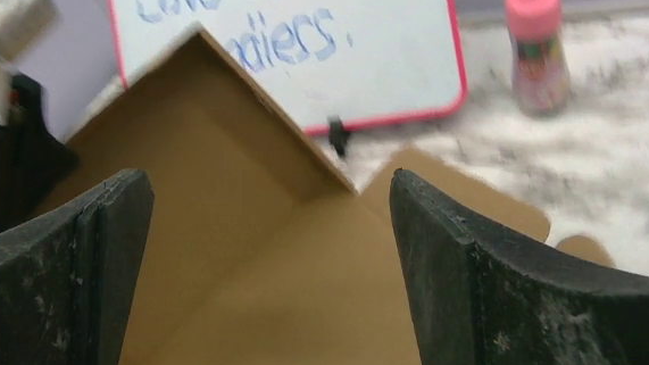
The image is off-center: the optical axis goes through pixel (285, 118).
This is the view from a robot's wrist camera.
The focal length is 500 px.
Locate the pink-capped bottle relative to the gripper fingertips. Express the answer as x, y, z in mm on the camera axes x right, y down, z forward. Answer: (206, -113, 250)
